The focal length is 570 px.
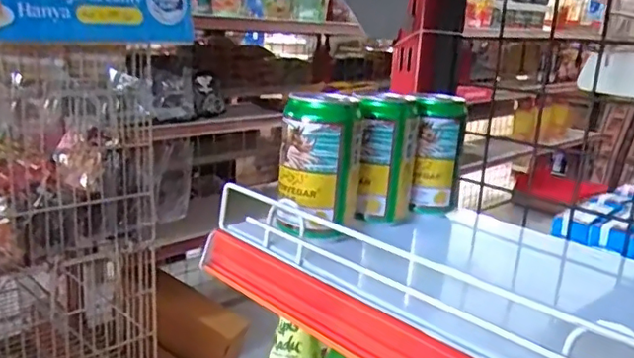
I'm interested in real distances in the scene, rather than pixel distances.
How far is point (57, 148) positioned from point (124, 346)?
1.381 ft

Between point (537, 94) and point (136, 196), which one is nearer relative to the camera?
point (136, 196)

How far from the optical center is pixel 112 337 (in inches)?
44.49

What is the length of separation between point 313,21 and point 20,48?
1046 mm

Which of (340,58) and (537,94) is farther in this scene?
(537,94)

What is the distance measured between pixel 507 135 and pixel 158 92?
2105mm

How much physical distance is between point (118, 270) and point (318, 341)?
71.0cm

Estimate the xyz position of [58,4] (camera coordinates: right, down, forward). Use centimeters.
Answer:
(-41.2, -27.8, 91.0)

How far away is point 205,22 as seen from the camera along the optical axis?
4.988 feet

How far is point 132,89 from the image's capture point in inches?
40.66

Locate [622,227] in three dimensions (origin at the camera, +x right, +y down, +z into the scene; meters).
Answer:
(0.335, 0.054, 0.624)

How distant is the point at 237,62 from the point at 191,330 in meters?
0.820

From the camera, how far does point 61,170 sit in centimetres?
103.8

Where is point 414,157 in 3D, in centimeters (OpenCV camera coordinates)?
(8.7, -1.9, 51.1)

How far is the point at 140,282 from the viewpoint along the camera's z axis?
114.6 centimetres

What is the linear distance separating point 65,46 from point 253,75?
0.930 metres

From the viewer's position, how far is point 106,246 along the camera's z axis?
1.066 meters

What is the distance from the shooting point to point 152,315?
117.8 cm

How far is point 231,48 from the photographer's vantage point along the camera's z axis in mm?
1693

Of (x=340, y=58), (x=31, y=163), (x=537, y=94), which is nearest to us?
(x=31, y=163)

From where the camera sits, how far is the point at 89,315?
1.083m

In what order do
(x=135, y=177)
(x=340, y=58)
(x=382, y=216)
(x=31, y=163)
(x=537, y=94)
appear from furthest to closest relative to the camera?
(x=537, y=94)
(x=340, y=58)
(x=135, y=177)
(x=31, y=163)
(x=382, y=216)

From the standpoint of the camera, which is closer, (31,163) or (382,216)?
(382,216)
